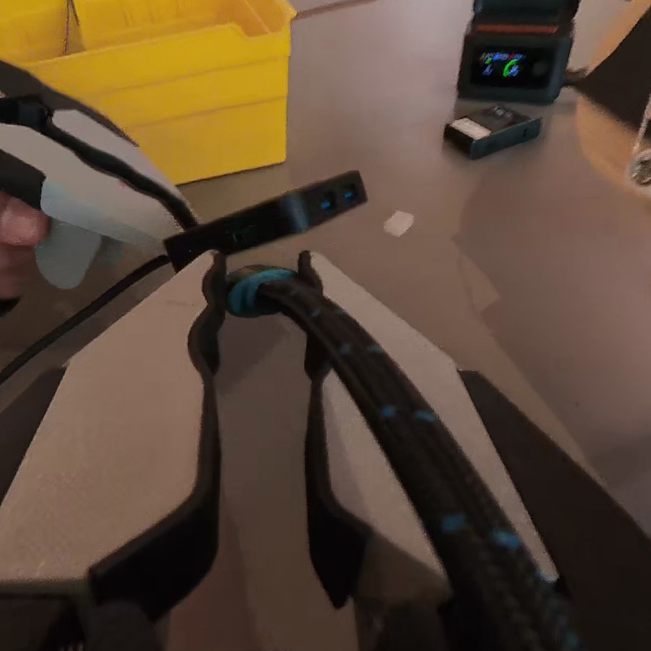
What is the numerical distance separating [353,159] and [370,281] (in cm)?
13.0

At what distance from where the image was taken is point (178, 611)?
0.658 ft

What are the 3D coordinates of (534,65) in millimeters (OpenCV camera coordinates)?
(150, -192, 433)

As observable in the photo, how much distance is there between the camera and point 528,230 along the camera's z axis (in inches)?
13.71

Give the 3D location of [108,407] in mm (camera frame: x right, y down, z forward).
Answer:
(-34, 12, 84)

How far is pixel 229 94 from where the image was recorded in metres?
0.354

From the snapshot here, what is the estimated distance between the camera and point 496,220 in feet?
1.167

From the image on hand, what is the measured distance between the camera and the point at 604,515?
0.076 meters

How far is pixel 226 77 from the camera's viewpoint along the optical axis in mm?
344

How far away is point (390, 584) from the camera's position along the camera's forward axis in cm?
6.9

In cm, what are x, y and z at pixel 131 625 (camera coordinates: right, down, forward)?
(-2.0, 3.1, 5.7)

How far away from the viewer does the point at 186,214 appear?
228 mm

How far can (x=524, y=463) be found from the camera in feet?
0.271

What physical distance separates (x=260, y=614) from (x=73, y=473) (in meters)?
0.151
